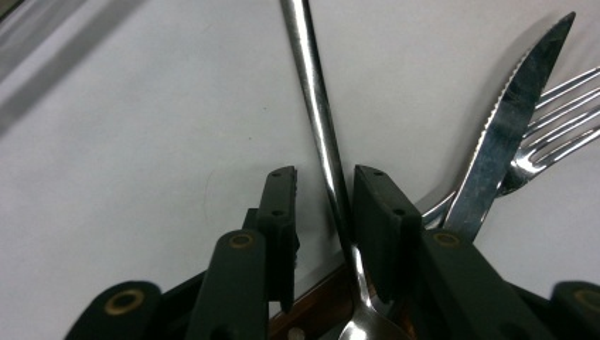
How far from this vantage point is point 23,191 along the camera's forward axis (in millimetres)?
108

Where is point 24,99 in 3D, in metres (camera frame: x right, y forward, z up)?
(-0.095, 0.106, 0.024)

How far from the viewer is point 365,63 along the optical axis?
107 millimetres

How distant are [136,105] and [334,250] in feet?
0.285

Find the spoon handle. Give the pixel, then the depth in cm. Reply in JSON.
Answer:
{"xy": [312, 85], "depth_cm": 10.7}

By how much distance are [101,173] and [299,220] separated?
72mm

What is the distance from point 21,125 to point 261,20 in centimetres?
9.1

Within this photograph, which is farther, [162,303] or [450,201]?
[450,201]

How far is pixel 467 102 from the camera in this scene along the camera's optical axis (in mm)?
108

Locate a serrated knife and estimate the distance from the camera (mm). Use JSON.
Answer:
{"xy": [504, 135], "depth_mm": 104}

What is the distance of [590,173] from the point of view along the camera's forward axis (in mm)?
110

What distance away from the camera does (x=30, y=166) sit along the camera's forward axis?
0.352 ft

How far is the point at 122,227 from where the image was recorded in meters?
0.110

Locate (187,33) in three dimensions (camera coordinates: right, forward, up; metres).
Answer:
(-0.039, 0.105, 0.047)

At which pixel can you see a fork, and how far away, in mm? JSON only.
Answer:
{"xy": [566, 106], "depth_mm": 108}

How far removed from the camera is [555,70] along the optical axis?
10.8cm

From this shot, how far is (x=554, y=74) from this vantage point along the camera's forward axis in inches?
4.24

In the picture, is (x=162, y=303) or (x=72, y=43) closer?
(x=162, y=303)
